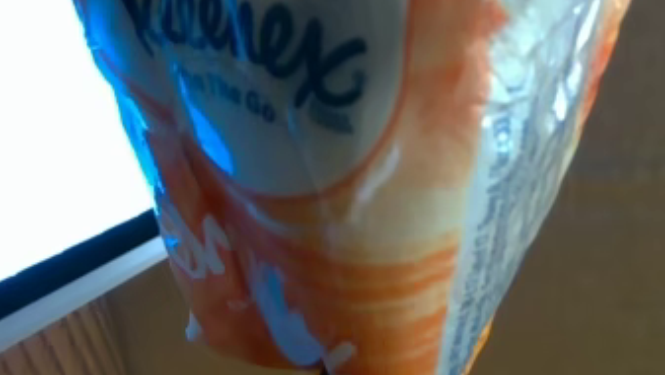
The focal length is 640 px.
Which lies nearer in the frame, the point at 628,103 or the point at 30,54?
the point at 30,54

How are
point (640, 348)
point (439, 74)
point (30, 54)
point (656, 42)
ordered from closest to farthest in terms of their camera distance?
point (439, 74), point (30, 54), point (656, 42), point (640, 348)

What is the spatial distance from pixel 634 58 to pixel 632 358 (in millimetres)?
100

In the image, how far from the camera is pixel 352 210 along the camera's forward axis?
6.3 centimetres

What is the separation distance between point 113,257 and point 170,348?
0.133 meters

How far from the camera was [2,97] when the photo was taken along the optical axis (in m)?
0.118

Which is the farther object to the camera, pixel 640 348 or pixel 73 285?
pixel 640 348

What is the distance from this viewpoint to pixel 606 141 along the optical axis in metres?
0.182

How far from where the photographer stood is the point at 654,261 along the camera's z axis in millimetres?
191

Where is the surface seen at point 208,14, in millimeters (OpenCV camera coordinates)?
(-12, -17, 62)

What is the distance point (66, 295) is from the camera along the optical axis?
5.27 inches

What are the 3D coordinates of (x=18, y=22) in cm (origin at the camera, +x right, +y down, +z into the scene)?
(-5.6, -3.0, 12.0)

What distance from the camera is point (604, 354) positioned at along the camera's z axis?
0.207m

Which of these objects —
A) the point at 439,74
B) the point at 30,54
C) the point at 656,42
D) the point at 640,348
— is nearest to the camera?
the point at 439,74

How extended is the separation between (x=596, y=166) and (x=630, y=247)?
29 mm

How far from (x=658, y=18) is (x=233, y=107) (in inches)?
5.77

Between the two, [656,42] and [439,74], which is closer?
[439,74]

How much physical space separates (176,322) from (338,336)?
0.681ft

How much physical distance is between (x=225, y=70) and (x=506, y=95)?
2.7 cm

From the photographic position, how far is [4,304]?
0.121 m

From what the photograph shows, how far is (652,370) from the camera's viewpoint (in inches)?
8.01

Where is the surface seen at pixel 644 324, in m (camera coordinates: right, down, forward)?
(0.102, 0.045, 0.199)

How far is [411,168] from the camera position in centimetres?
6.1
